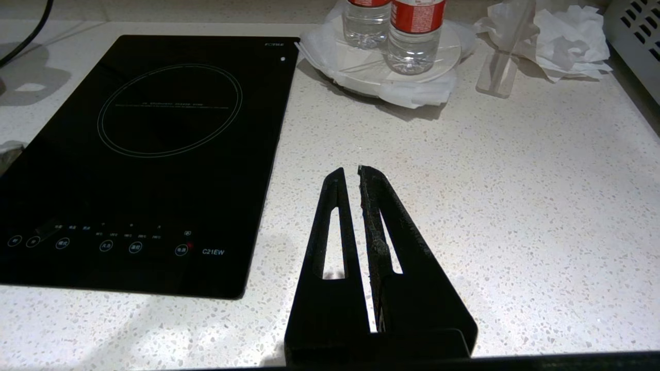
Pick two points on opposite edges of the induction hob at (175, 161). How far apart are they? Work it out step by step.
Real size: about 30.2 cm
Endpoints: (23, 152), (271, 168)
Size in pixels = sqrt((271 - 23)^2 + (168 - 152)^2) = 249 px
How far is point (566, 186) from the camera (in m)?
0.36
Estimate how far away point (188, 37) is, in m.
0.54
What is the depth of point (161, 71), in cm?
48.4
